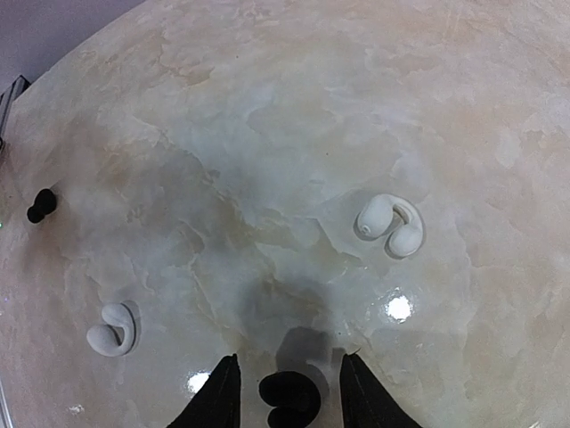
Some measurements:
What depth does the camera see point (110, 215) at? Point (110, 215) sits about 15.6 centimeters away.
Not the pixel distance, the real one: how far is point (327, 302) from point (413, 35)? Looks like 16.9 centimeters.
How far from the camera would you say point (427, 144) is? 13.4 centimeters or so.
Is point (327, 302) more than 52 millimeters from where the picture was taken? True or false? true
